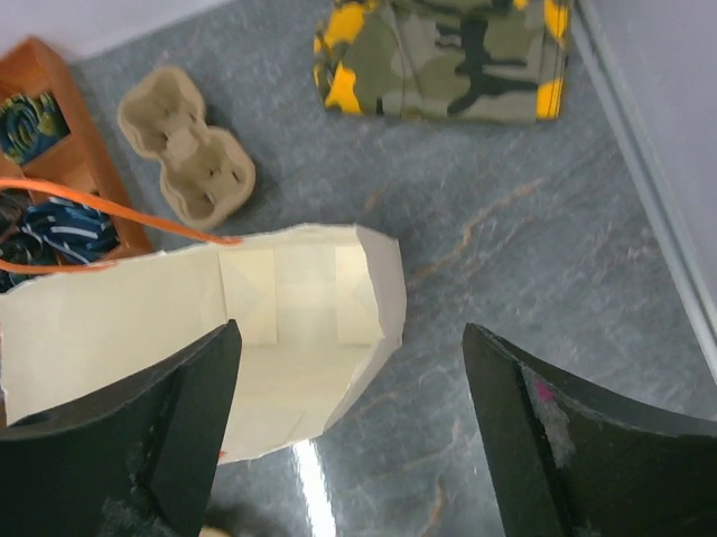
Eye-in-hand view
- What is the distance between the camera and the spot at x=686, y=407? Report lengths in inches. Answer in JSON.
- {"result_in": 16.0}
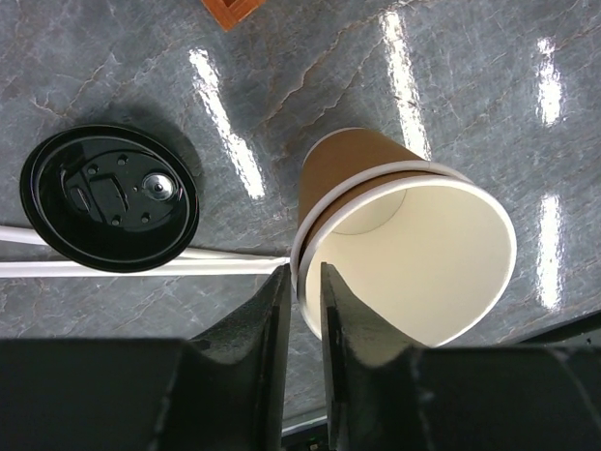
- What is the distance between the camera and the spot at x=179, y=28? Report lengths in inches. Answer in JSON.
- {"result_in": 7.4}
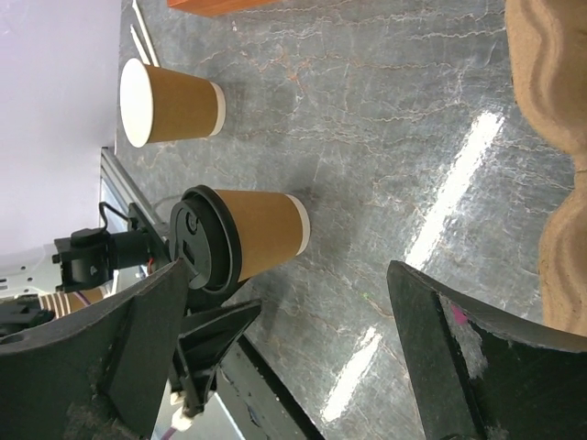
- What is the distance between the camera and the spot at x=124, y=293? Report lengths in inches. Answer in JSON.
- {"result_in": 4.3}
